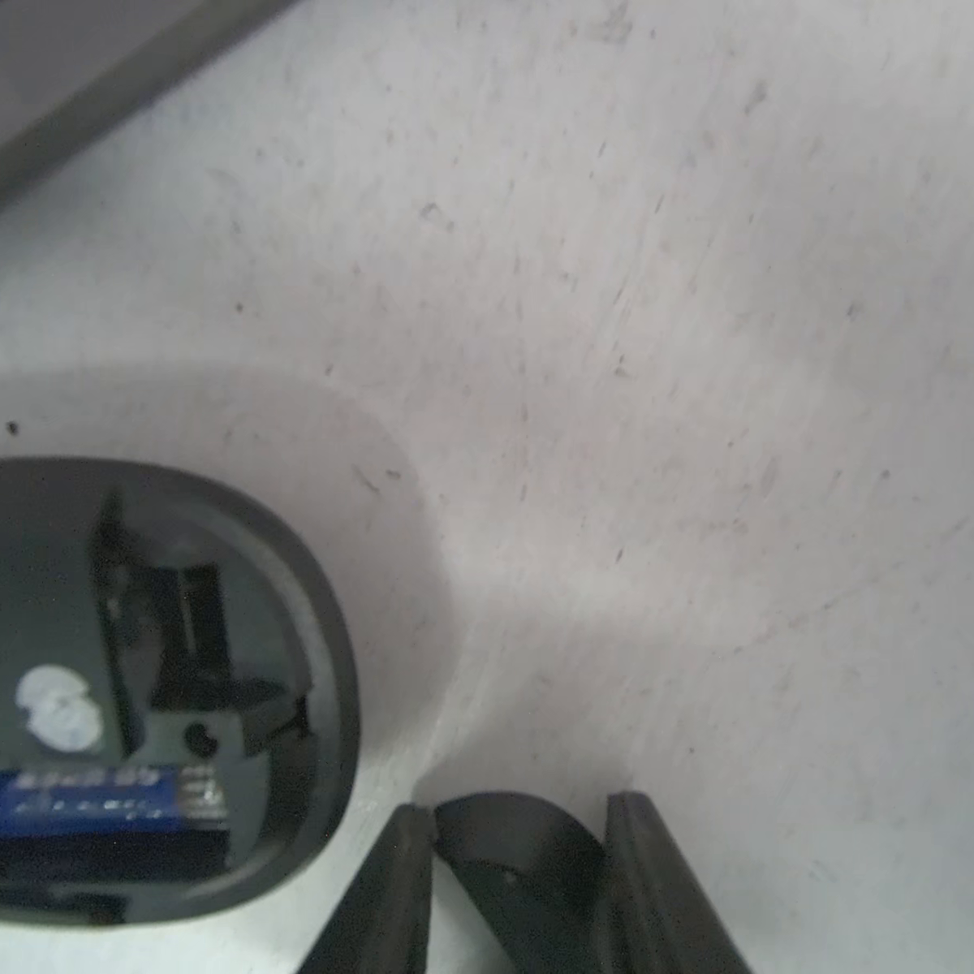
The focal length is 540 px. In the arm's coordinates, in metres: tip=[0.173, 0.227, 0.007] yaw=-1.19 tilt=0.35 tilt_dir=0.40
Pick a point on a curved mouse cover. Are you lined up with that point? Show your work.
Curved mouse cover: pixel (509, 861)
Going straight down, the gripper lands at: (461, 812)
Gap right in the picture ≈ 0.008 m
Gap up in the picture ≈ -0.002 m
Picture right, in the arm's axes = (cos(yaw), sin(yaw)) = (cos(-1.19), sin(-1.19)) = (0.372, -0.928)
Picture up, in the arm's axes = (-sin(yaw), cos(yaw)) = (0.928, 0.372)
Move = gap right * picture right + gap up * picture up = 0.008 * (0.372, -0.928) + (-0.002) * (0.928, 0.372) = (0.001, -0.008) m
Target = tip + move = (0.173, 0.227) + (0.001, -0.008) = (0.174, 0.219) m
Length of the move = sqrt(0.001^2 + (-0.008)^2) = 0.008 m
Lined up (within 0.02 m)? 0.008 < 0.02, so yes
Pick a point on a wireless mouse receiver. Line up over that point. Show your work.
Wireless mouse receiver: pixel (199, 611)
Going straight down, the gripper lands at: (461, 812)
Gap right in the picture ≈ -0.036 m
Gap up in the picture ≈ 0.038 m
Picture right, in the arm's axes = (cos(yaw), sin(yaw)) = (cos(-1.19), sin(-1.19)) = (0.372, -0.928)
Picture up, in the arm's axes = (-sin(yaw), cos(yaw)) = (0.928, 0.372)
Move = gap right * picture right + gap up * picture up = -0.036 * (0.372, -0.928) + 0.038 * (0.928, 0.372) = (0.022, 0.048) m
Target = tip + move = (0.173, 0.227) + (0.022, 0.048) = (0.195, 0.275) m
Length of the move = sqrt(0.022^2 + 0.048^2) = 0.053 m
Lined up before the move (within 0.02 m)? 0.053 >= 0.02, so no
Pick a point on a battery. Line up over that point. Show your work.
Battery: pixel (81, 802)
Going straight down, the gripper lands at: (461, 812)
Gap right in the picture ≈ -0.056 m
Gap up in the picture ≈ 0.012 m
Picture right, in the arm's axes = (cos(yaw), sin(yaw)) = (cos(-1.19), sin(-1.19)) = (0.372, -0.928)
Picture up, in the arm's axes = (-sin(yaw), cos(yaw)) = (0.928, 0.372)
Move = gap right * picture right + gap up * picture up = -0.056 * (0.372, -0.928) + 0.012 * (0.928, 0.372) = (-0.010, 0.056) m
Target = tip + move = (0.173, 0.227) + (-0.010, 0.056) = (0.163, 0.283) m
Length of the move = sqrt((-0.010)^2 + 0.056^2) = 0.057 m
Lined up before the move (within 0.02 m)? 0.057 >= 0.02, so no
